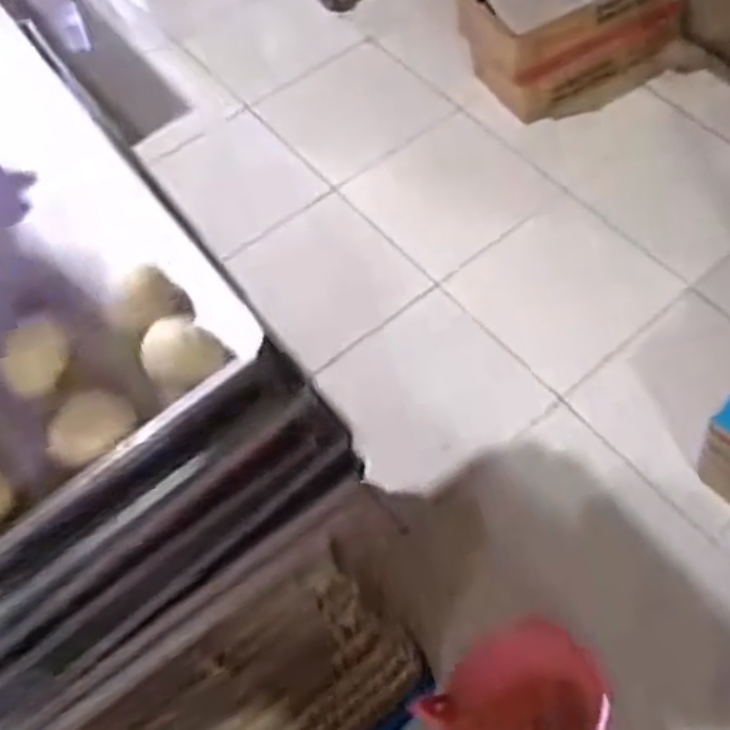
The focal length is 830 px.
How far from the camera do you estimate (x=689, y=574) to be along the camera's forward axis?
55.84 inches

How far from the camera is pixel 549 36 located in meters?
1.801

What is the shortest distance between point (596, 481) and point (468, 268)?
0.555 meters

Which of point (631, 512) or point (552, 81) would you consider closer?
point (631, 512)

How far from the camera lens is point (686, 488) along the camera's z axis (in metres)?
1.561

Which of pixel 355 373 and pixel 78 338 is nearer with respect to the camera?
pixel 78 338

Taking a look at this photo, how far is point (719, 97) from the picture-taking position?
1818 millimetres

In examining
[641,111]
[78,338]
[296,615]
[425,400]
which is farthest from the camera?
[641,111]

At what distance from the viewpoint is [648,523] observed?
4.816ft

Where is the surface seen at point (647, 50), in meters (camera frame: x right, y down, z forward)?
(0.682, -0.767, 1.888)

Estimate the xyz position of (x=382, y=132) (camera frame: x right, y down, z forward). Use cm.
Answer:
(5.1, -61.3, 217.8)

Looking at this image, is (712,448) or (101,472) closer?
(101,472)

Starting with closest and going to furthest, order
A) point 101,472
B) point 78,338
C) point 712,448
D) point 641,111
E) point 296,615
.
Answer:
point 101,472
point 78,338
point 296,615
point 712,448
point 641,111

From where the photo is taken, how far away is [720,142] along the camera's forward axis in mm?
1856

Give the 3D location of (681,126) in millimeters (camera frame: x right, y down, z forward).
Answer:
(772, -585, 1902)

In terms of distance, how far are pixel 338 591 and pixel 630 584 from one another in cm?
75.7

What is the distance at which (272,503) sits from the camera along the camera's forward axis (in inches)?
25.40

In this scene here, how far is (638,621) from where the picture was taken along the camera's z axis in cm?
143.0

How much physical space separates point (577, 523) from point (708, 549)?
23.8 centimetres

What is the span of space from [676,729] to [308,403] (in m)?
1.086

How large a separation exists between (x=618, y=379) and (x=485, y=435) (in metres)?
0.299

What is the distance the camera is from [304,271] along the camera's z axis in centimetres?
177.1

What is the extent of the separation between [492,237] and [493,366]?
0.957 feet
